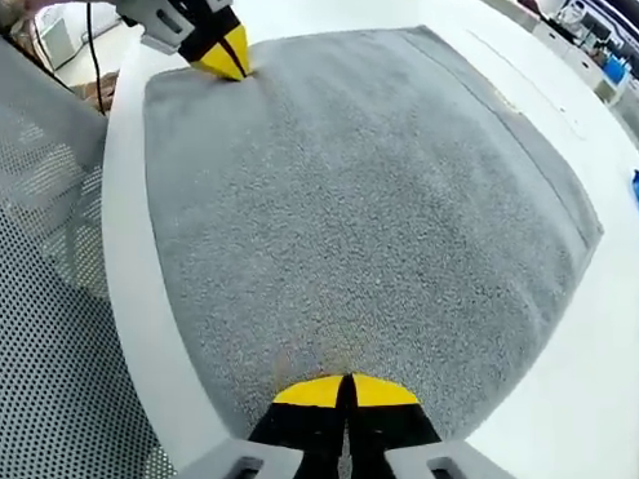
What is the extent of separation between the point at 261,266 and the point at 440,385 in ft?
0.369

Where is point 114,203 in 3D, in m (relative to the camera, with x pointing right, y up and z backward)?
(-0.143, 0.027, -0.149)

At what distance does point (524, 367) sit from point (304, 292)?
145mm

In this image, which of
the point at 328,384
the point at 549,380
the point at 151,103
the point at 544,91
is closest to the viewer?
the point at 328,384

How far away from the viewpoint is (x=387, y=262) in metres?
0.142

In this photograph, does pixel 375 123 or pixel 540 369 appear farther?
pixel 375 123

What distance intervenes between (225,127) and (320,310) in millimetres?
142

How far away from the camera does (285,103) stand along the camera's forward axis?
189 mm

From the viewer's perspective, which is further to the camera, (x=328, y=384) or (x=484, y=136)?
(x=484, y=136)

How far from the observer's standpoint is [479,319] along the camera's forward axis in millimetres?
132

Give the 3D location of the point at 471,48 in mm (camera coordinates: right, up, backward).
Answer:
(230, 307, -301)

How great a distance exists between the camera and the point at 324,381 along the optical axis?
3.79 inches

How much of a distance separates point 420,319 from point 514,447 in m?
0.114

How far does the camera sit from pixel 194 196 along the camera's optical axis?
0.499 ft

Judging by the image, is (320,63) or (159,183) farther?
(320,63)

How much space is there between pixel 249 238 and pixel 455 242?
0.389ft

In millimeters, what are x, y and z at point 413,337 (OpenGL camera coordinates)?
(48, -50, -127)

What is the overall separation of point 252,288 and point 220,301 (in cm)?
1.8

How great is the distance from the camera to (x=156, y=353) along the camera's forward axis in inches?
4.55

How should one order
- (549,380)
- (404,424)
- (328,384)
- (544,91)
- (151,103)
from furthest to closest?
(544,91) → (151,103) → (549,380) → (328,384) → (404,424)

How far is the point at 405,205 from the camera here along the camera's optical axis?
0.515 feet

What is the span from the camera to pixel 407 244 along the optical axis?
0.147 m

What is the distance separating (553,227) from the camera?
0.166 meters
